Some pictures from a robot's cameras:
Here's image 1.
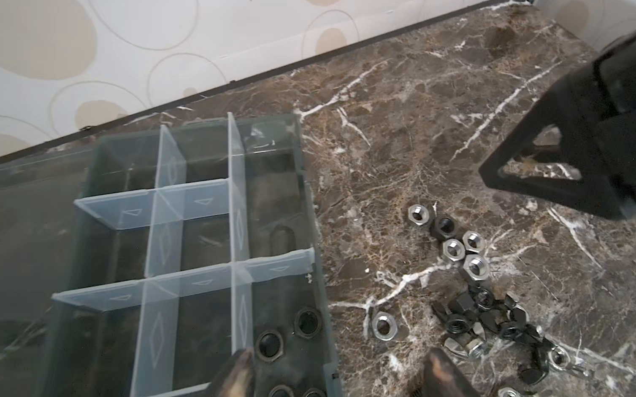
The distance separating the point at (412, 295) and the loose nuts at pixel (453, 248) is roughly 6.3 cm.
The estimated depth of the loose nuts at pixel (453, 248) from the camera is 27.7 cm.
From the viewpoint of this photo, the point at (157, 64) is 37.9 cm away.
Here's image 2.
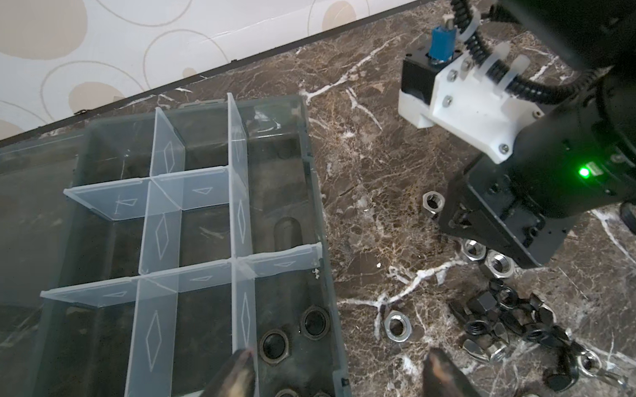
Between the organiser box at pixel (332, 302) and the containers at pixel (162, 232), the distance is 14.6 cm.
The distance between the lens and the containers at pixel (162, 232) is 23.6 cm.
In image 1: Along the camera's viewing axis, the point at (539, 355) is 22.0 cm out.
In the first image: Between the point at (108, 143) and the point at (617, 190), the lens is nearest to the point at (617, 190).
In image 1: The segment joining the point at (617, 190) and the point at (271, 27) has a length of 41.4 cm.
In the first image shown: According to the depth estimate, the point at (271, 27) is 40.7 cm from the camera.
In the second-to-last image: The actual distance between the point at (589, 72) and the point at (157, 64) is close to 42.9 cm.
